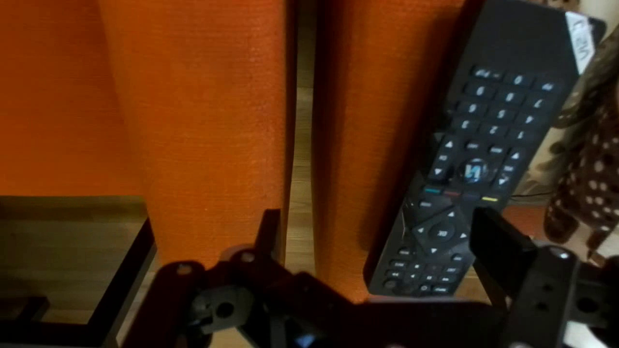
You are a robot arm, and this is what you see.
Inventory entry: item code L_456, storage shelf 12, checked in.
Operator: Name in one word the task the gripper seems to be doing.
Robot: Grasping
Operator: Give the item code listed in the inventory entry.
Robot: L_456
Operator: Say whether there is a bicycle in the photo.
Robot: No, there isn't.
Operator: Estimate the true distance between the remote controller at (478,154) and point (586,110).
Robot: ~14.5 cm
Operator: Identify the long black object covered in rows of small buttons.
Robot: It is a remote control.
